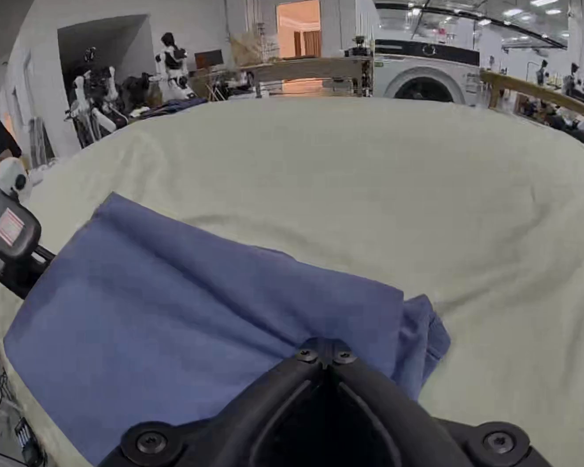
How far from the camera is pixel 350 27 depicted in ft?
14.528

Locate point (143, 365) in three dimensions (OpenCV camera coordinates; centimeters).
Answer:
(-9.2, 7.8, 12.2)

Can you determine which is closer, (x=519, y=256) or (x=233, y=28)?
(x=519, y=256)

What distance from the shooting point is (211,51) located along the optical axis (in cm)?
435.1

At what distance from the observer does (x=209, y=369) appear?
0.381ft

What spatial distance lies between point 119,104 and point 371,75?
181.78 inches

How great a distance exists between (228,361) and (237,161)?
291 millimetres

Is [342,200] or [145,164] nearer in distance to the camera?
[342,200]

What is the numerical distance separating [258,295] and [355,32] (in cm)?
658.4

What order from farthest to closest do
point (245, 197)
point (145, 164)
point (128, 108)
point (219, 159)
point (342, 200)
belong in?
point (128, 108), point (145, 164), point (219, 159), point (245, 197), point (342, 200)

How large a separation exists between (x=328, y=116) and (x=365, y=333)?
0.536 meters

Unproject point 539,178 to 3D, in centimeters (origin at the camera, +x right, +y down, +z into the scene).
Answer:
(36.8, -8.5, 24.3)

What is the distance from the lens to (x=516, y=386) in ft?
0.262

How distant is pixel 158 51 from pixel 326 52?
3.779 metres

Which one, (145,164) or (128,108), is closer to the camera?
(145,164)

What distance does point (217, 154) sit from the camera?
389 millimetres

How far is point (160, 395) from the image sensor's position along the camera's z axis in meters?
0.105

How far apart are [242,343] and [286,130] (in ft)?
1.403

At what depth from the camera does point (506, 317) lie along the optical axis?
0.114 metres

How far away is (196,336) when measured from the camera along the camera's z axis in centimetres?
13.0

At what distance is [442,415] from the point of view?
0.280 ft

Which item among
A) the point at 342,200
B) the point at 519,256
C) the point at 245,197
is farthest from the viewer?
the point at 245,197

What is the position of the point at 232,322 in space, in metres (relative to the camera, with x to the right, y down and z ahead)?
(-0.034, 0.049, 0.133)
